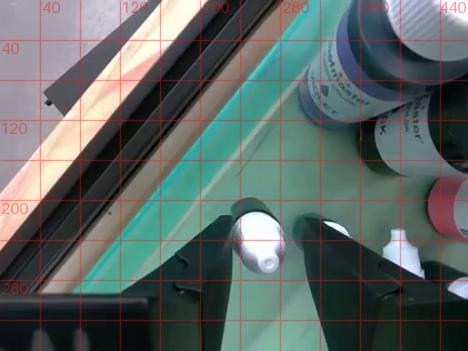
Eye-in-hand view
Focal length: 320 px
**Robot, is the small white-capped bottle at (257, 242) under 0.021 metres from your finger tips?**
yes

